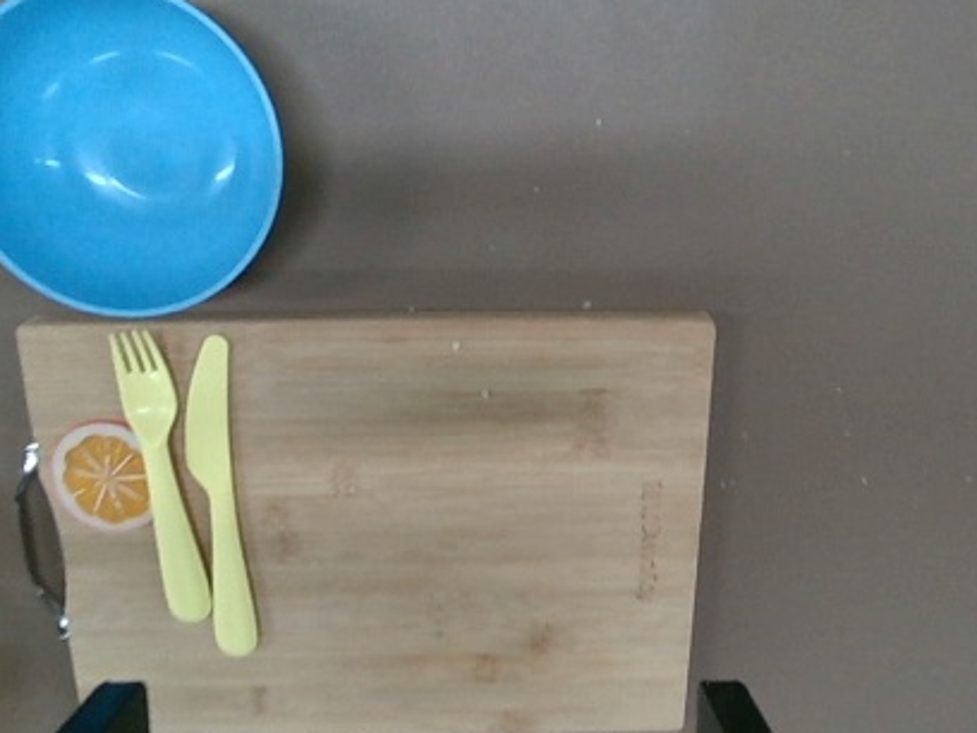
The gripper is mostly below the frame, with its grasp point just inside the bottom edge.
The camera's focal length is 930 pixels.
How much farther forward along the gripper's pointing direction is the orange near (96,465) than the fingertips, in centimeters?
28.3 centimeters
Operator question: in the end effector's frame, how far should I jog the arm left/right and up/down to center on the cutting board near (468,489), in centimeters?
right: 0.2 centimeters, then down: 3.3 centimeters
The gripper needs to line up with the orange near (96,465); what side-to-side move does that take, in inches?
left: 7.0 inches
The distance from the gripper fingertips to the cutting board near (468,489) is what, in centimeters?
29.6 centimeters
